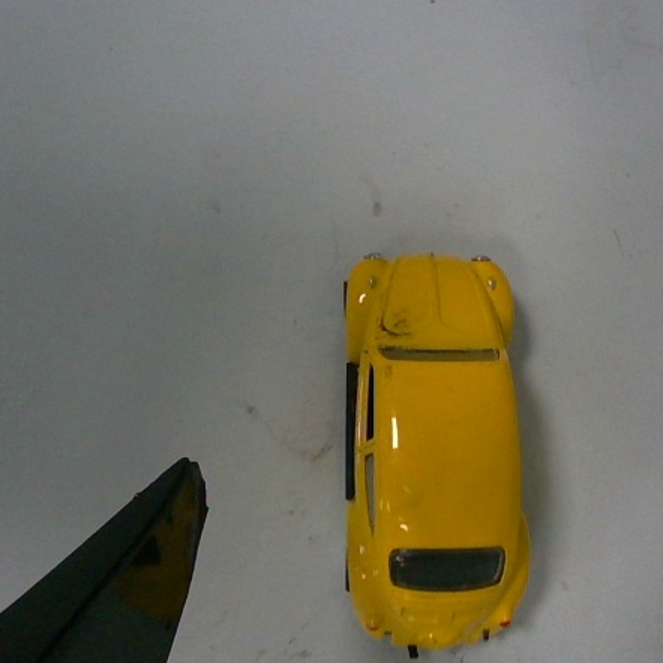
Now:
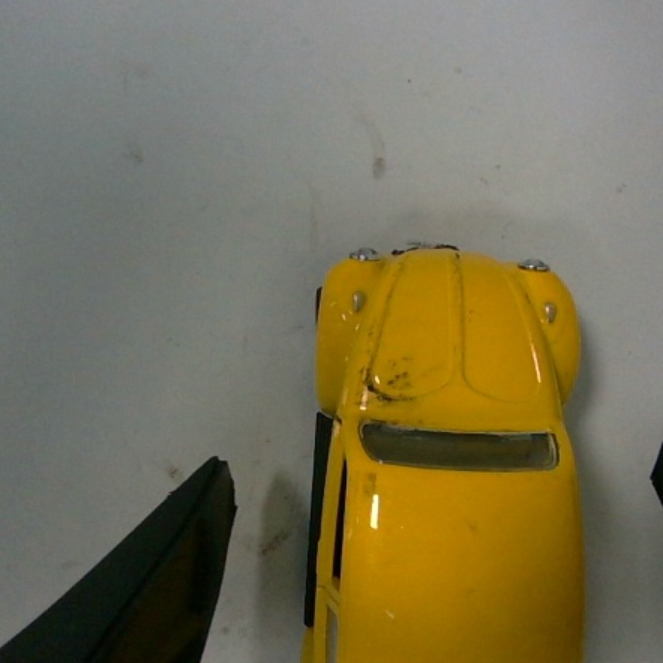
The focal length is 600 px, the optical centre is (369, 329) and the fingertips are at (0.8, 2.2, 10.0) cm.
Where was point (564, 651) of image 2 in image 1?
[508, 461]
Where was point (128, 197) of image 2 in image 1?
[211, 235]
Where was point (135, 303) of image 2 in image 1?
[219, 303]
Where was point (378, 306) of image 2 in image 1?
[385, 283]
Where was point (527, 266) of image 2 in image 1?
[476, 258]
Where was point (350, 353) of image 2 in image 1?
[369, 312]
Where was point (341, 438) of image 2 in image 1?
[367, 358]
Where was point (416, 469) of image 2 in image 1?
[414, 362]
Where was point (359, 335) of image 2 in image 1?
[374, 301]
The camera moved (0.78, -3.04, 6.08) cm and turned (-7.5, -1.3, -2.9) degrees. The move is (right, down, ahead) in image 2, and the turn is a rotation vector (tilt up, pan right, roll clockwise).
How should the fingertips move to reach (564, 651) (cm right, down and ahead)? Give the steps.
Match in image 1: (508, 461)
Lens distortion: small
Without the rotation = (508, 461) rotated by (7.5, 1.3, 2.9) degrees = (515, 388)
Disparity in y = 388 - 651 = -263 px
Pixels from centre = 388 - 329 = 59 px
Depth = (focal length * move down - pixels from centre * move ahead) / disparity = (600 * (-3.04) - 59 * 6.08) / (-263) = (-1824 - 358.72) / (-263) = -2182.72 / (-263) = 8.3 cm
Right of the camera = (x - centre x) * depth / focal length = (564 - 369) * 8.3 / 600 = 2.7 cm
Down from the camera = (y - centre y) * depth / focal length = (651 - 329) * 8.3 / 600 = 4.5 cm
Offset = (right, down, depth) - fingertips = (2.7, 4.5, 8.3) - (0.8, 2.2, 10.0) = (1.9, 2.3, -1.7) cm
Would closing now pinch that exact spot? maybe
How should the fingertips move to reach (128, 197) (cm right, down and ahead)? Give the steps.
Match in image 1: (211, 235)
Lens distortion: small
Without the rotation = (211, 235) rotated by (7.5, 1.3, 2.9) degrees = (228, 145)
Disparity in x = 228 - 128 = 100 px
Pixels from centre = 228 - 369 = -141 px
Depth = (focal length * move right - pixels from centre * move ahead) / disparity = (600 * 0.78 - (-141) * 6.08) / 100 = (468 - (-857.28)) / 100 = 1325.28 / 100 = 13.3 cm
Right of the camera = (x - centre x) * depth / focal length = (128 - 369) * 13.3 / 600 = -5.3 cm
Down from the camera = (y - centre y) * depth / focal length = (197 - 329) * 13.3 / 600 = -2.9 cm
Offset = (right, down, depth) - fingertips = (-5.3, -2.9, 13.3) - (0.8, 2.2, 10.0) = (-6.1, -5.1, 3.3) cm
Would closing now pinch that exact spot? no
